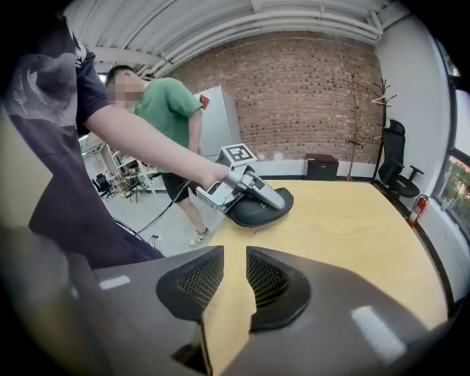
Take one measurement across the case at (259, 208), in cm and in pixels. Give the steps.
Actual size ≈ 15.1 cm
Opposite edges: (227, 215), (293, 202)
Size in the image = √((293 − 227)² + (215 − 202)²) = 67 px
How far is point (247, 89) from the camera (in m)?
1.330
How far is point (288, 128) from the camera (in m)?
1.467
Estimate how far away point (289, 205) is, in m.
0.233
